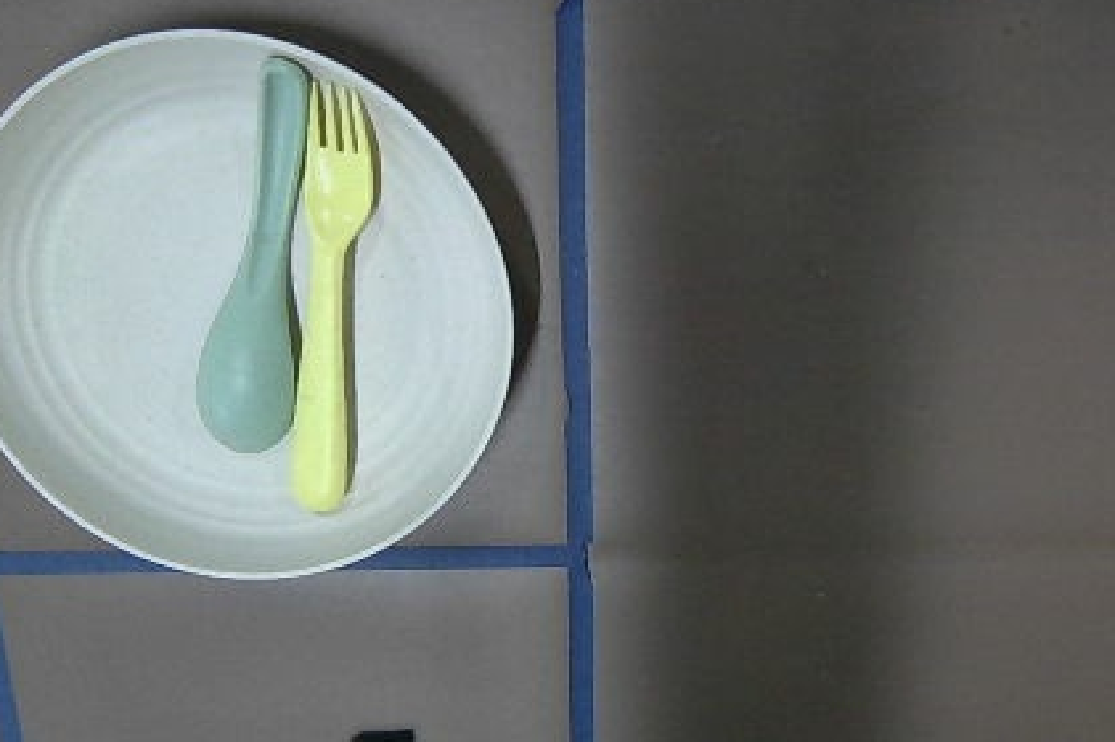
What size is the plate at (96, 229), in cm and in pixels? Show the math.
True span ≈ 20.4 cm
Edges: (21, 98), (433, 510)
Apparent span = √((433 - 21)² + (510 - 98)²) = 583 px
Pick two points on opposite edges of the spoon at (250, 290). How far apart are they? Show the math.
True span ≈ 14.8 cm
Edges: (241, 451), (265, 62)
Apparent span = √((265 - 241)² + (451 - 62)²) = 390 px
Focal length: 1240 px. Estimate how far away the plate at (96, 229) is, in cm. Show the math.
Distance from the camera = focal length · true span / apparent span = 1240 · 20.4 / 583 = 43.4 cm
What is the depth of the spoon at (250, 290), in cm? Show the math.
Distance from the camera = focal length · true span / apparent span = 1240 · 14.8 / 390 = 47.1 cm
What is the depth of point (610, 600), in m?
0.509
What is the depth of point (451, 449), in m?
0.472
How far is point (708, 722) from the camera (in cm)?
52.6
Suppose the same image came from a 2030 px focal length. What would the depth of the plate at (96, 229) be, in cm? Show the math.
Distance from the camera = focal length · true span / apparent span = 2030 · 20.4 / 583 = 71.0 cm
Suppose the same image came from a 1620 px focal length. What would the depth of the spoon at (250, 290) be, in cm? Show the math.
Distance from the camera = focal length · true span / apparent span = 1620 · 14.8 / 390 = 61.5 cm
